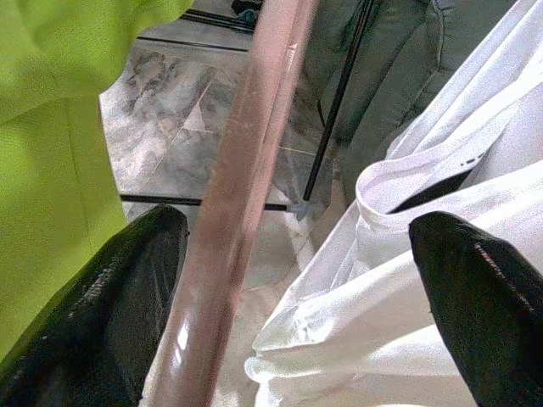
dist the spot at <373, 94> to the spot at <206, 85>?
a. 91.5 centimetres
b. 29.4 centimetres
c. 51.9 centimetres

c

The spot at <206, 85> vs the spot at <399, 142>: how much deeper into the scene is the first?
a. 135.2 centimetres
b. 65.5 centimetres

b

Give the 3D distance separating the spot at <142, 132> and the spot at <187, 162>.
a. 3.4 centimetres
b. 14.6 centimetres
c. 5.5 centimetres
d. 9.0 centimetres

b

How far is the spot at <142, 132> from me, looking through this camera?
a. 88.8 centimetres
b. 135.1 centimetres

a

